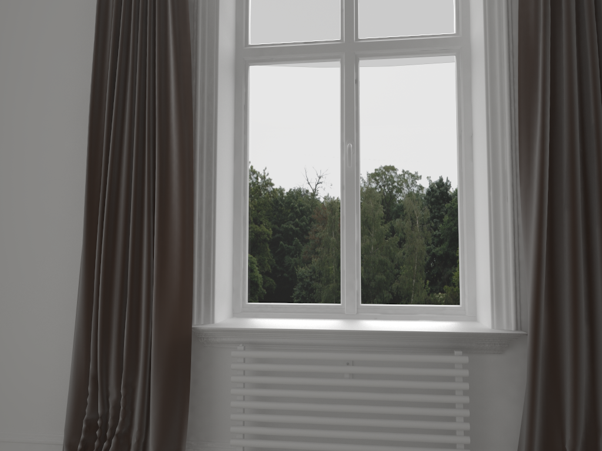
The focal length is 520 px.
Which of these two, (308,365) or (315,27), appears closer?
(308,365)

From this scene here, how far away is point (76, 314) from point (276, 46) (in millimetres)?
1529

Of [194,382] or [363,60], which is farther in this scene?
[363,60]

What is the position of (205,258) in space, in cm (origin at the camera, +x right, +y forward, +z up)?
(-40, 219, -14)

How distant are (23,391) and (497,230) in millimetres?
2083

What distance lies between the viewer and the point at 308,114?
252cm

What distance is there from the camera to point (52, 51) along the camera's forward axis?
7.65 feet

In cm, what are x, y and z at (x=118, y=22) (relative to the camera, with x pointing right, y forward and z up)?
(-76, 218, 85)

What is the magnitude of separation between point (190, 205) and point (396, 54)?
1.22 meters

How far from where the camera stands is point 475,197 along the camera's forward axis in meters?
2.30

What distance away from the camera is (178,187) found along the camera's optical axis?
207cm

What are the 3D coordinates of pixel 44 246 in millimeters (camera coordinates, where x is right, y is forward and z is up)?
(-1116, 2268, -91)

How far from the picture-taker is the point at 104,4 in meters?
2.21

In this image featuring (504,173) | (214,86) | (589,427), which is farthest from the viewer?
(214,86)

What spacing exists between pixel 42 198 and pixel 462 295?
1.91 m

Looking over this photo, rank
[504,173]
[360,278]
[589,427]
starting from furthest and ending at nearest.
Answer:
[360,278] > [504,173] > [589,427]

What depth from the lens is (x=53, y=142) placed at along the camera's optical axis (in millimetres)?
2297

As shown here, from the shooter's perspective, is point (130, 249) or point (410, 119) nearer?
point (130, 249)

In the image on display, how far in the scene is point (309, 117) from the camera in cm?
252

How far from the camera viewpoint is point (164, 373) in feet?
6.52

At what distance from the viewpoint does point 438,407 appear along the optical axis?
6.56 feet

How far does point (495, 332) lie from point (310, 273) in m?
0.88

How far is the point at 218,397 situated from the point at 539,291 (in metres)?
1.29
